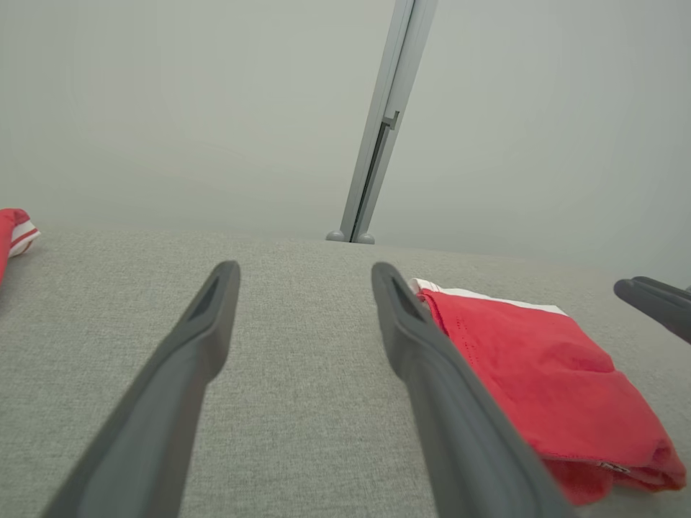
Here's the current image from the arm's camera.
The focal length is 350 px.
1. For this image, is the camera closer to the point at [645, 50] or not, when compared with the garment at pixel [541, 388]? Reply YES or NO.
NO
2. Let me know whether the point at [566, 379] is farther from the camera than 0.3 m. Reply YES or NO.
NO
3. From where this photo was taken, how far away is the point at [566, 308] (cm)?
41.7 cm
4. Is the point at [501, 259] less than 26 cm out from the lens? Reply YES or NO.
NO
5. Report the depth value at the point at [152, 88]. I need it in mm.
551 mm
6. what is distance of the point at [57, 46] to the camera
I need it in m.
0.490 m
